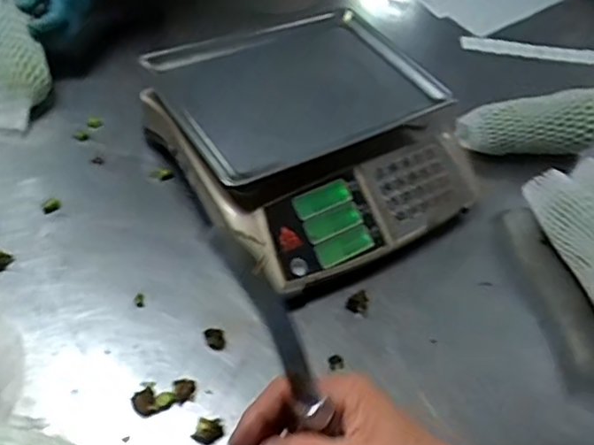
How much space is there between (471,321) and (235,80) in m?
0.407

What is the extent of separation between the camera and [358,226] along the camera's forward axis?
0.691 meters

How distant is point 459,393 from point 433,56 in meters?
0.700

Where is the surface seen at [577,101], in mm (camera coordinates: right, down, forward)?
(404, -175, 856)

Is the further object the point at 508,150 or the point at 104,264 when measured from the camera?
the point at 508,150

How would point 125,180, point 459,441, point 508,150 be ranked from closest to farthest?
1. point 459,441
2. point 125,180
3. point 508,150

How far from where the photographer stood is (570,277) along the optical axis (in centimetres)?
72.8

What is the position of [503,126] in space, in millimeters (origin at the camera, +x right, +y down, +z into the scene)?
(293, -137, 842)

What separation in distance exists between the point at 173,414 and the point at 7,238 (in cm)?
28.3

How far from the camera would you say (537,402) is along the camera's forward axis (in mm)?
646

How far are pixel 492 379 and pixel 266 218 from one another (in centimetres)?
30.5

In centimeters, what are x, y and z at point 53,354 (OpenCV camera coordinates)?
(-24.3, 13.2, 58.5)

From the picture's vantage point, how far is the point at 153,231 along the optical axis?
2.291 ft

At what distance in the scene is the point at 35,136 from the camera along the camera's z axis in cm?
76.7

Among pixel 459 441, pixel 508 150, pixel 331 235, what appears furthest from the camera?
pixel 508 150

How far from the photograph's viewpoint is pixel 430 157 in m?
0.755

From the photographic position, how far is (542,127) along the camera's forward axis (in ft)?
2.792

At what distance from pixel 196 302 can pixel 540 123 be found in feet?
1.805

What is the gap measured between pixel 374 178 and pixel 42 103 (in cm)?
45.7

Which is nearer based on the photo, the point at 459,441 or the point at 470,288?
the point at 459,441

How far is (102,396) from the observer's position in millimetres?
568

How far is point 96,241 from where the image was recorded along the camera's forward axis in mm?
676
